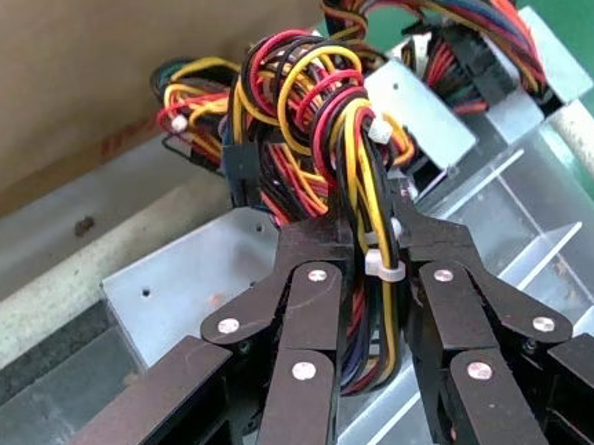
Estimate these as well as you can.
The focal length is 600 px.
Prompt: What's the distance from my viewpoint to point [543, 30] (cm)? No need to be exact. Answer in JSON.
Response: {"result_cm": 36}

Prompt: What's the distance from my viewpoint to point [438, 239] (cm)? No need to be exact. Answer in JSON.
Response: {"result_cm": 13}

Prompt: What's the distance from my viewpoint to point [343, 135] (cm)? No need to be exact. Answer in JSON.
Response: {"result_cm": 14}

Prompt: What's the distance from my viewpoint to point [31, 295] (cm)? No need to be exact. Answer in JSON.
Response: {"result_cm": 29}

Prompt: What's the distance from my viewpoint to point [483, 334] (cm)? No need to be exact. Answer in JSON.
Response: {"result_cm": 10}

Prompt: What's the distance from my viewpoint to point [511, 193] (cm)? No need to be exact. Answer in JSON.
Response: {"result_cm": 46}

